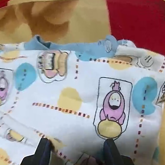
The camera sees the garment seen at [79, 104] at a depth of 0.13 m.
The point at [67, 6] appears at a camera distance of 0.20 m.
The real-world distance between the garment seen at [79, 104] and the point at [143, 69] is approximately 0.06 m.
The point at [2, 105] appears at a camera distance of 0.15 m.
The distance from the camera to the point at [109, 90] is 0.13 m.
